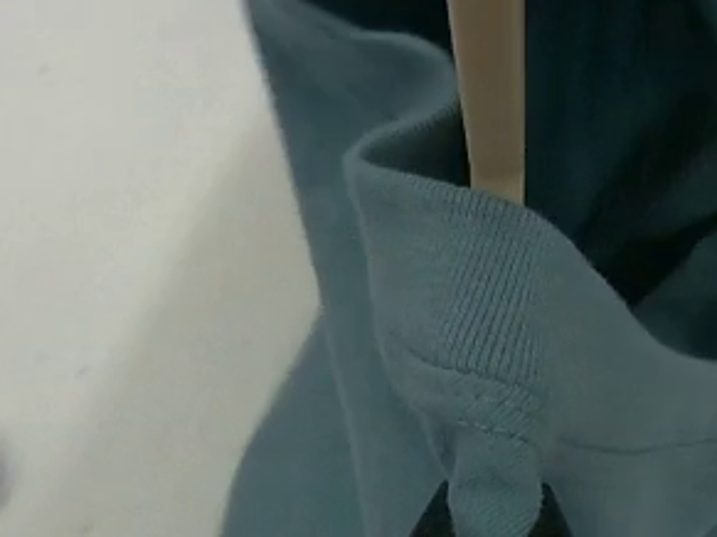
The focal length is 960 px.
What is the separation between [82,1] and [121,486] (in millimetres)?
262

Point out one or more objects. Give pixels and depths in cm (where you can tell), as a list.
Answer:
- hanger (479,18)
- t-shirt (479,326): 12.2 cm

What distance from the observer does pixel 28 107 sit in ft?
1.755

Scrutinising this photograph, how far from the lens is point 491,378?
120 mm

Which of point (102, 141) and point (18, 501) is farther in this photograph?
point (102, 141)

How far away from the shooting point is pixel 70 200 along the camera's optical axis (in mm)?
511

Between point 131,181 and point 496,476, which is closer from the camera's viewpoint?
point 496,476

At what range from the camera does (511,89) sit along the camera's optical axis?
0.350ft

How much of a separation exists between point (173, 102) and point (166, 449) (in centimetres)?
18.1

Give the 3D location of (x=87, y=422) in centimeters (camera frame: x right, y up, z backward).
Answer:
(-12.2, -7.2, -46.4)

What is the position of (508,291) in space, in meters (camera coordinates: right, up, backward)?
(0.019, -0.003, -0.122)

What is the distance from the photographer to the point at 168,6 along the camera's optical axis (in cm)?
55.2

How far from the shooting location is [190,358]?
47.0 cm

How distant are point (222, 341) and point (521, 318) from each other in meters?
0.361

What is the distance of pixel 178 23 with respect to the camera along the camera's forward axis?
1.793 feet

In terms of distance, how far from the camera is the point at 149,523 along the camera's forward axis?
44.1 centimetres

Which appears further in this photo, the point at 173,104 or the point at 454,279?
the point at 173,104

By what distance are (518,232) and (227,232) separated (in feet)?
1.248
